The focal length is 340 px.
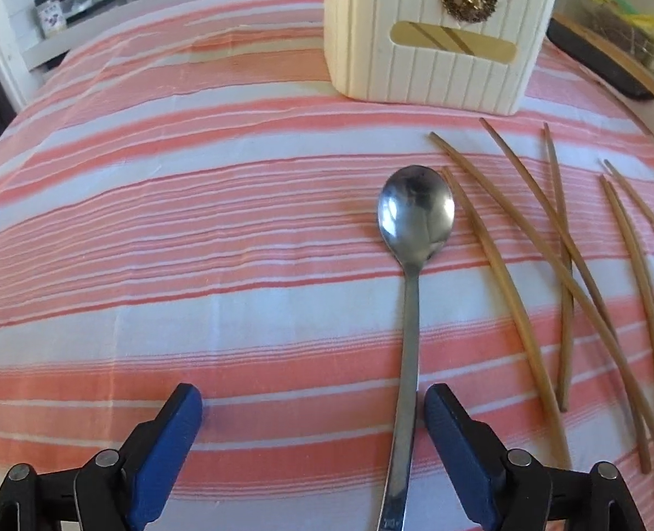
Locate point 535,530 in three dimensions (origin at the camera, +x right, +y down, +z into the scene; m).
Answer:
(0.043, 0.051, 0.042)

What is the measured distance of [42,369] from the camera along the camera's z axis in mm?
111

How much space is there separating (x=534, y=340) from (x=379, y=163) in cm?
12.2

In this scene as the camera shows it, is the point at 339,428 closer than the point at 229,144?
Yes

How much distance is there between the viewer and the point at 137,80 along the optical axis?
0.864ft

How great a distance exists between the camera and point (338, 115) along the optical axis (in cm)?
21.2

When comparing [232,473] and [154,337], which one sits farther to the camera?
[154,337]

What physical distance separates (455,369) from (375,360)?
1.26 inches

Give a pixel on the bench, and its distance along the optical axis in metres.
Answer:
(149, 245), 0.150 metres

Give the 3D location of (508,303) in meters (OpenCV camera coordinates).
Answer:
(0.081, 0.015, 0.135)

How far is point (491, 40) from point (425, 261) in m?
0.177

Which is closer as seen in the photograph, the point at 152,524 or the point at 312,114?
the point at 152,524

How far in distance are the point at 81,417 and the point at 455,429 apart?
0.140 meters

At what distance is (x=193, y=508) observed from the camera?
0.287 ft

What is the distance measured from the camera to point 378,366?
0.394ft

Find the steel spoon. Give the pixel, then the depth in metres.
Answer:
(409, 321), 0.130 metres

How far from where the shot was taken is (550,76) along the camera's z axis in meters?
0.311

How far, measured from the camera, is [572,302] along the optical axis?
135 millimetres

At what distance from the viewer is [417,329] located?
12.8 centimetres
